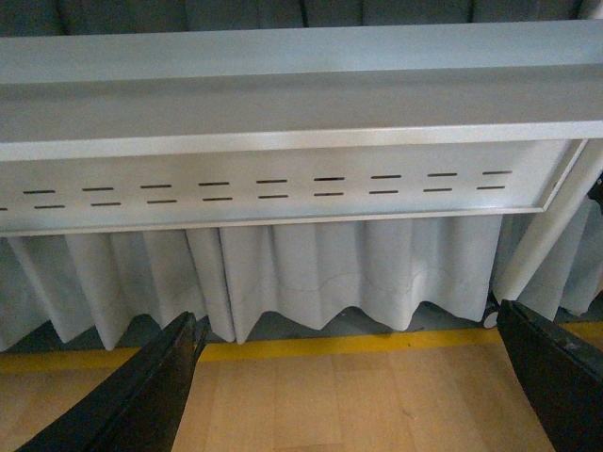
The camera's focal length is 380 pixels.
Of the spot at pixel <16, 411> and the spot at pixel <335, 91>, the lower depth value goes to the spot at pixel <335, 91>.
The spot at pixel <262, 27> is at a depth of 52.7 centimeters.
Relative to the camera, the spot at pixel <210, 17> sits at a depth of 51.6 centimeters.
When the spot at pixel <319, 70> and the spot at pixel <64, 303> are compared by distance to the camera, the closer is the spot at pixel <319, 70>.
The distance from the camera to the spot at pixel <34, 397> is 71.0 centimeters.
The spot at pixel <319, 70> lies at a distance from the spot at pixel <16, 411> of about 81.0 centimeters.
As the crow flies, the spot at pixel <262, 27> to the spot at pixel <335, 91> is 14.8 centimeters.
